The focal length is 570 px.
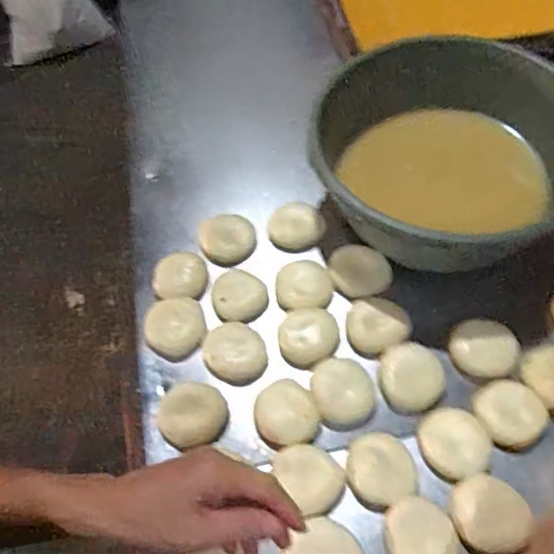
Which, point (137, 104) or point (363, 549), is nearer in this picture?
point (363, 549)

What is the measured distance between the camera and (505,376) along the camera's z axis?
0.56 meters

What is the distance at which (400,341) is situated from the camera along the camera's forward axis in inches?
23.02

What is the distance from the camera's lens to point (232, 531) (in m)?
0.38

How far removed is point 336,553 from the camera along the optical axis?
47.4 centimetres

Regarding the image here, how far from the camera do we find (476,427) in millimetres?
525

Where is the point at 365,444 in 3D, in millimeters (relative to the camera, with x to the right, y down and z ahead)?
(85, 160, 538)

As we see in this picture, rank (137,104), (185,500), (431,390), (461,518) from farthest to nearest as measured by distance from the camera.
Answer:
(137,104) → (431,390) → (461,518) → (185,500)

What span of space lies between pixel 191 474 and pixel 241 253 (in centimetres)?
33.0

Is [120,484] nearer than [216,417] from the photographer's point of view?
Yes

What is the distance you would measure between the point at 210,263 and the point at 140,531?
0.34 m

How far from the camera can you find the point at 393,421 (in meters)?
0.56

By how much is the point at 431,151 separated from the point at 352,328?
9.17 inches

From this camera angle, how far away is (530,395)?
1.741 ft

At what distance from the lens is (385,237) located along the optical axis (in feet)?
1.86

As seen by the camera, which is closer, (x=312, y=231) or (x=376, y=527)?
(x=376, y=527)

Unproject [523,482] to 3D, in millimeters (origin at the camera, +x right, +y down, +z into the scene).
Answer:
(232, 193, 527)

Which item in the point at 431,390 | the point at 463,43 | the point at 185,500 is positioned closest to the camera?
the point at 185,500

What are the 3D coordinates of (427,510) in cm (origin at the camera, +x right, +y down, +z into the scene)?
(13.1, 20.2, 48.6)

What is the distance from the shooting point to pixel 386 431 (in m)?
0.55

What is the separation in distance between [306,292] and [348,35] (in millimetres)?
464

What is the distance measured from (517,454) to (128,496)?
0.35m

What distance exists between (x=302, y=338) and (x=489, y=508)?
228 millimetres
